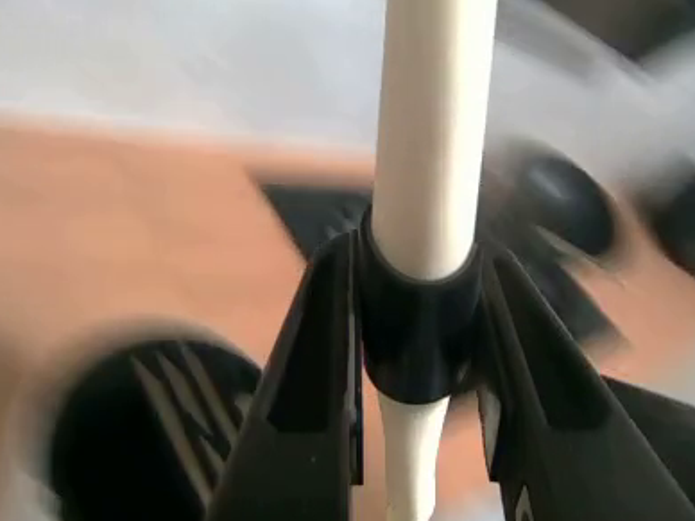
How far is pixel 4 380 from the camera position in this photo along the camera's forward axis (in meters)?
0.47

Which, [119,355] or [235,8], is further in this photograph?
[235,8]

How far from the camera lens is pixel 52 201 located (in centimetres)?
62.9

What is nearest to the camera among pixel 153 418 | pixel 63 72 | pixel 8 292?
pixel 153 418

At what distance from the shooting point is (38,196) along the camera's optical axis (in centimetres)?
62.2

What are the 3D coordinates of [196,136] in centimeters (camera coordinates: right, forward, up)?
(-22.0, 87.5, 18.1)

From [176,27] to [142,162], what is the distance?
0.560ft

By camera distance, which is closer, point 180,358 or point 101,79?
point 180,358

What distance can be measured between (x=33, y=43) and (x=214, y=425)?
1.781 ft

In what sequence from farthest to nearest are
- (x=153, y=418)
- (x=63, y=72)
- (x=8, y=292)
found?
(x=63, y=72)
(x=8, y=292)
(x=153, y=418)

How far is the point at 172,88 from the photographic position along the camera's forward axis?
2.650 ft

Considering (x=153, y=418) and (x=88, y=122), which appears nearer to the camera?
(x=153, y=418)

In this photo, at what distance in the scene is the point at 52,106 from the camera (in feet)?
2.38

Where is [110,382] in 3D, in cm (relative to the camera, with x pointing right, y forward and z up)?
(-12.3, 30.5, -6.3)

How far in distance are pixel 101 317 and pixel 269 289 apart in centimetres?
22.5

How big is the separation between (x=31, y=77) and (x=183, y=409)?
1.787 ft

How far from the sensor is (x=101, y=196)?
0.68m

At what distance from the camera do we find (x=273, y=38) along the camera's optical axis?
825mm

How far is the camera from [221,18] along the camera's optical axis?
0.76 m

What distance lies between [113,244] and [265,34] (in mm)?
368

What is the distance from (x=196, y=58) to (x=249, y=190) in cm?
19.1

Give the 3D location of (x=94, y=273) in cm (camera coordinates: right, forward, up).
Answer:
(-25.6, 60.1, -1.3)

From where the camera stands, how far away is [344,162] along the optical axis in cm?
106.6
